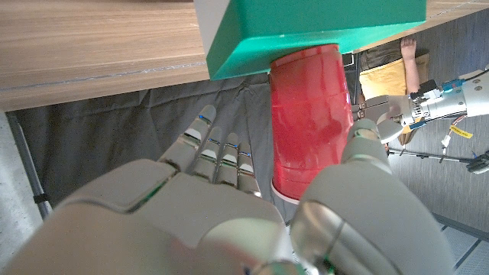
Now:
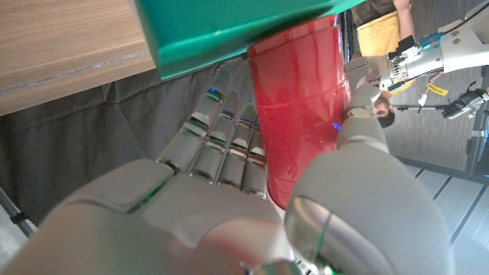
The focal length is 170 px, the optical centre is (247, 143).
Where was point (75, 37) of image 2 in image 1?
[142, 43]
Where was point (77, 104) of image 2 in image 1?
[116, 103]
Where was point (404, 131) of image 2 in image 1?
[424, 180]
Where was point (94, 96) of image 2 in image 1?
[131, 99]
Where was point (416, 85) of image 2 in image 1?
[438, 133]
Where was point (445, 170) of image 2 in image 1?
[473, 231]
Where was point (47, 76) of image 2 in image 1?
[106, 73]
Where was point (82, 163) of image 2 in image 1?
[107, 156]
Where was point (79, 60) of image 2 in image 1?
[134, 64]
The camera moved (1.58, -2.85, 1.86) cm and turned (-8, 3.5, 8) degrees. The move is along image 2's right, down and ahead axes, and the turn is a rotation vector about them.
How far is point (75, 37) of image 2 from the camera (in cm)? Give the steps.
In image 1: (142, 43)
Lens distortion: small, but non-square pixels can throw off triangulation
Estimated depth: about 20.7 cm
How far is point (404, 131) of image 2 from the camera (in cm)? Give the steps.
In image 1: (424, 180)
Lens distortion: small
Corrected for the turn = (424, 180) rotated by (8, -3.5, -8) degrees = (404, 132)
Shift in y = 132 - 131 = 1 px, too small to triangulate
Estimated depth: about 187.3 cm
